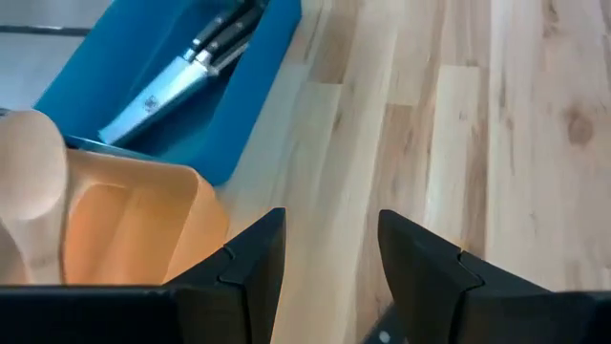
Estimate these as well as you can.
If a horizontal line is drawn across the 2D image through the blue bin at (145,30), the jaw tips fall below it.
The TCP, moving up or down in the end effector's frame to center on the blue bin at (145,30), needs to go 9.4 cm up.
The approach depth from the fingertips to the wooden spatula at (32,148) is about 13.5 cm.
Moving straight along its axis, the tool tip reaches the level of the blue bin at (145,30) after 31.2 cm.
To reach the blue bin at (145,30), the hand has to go left.
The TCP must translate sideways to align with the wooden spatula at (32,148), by 22.6 cm to the left.
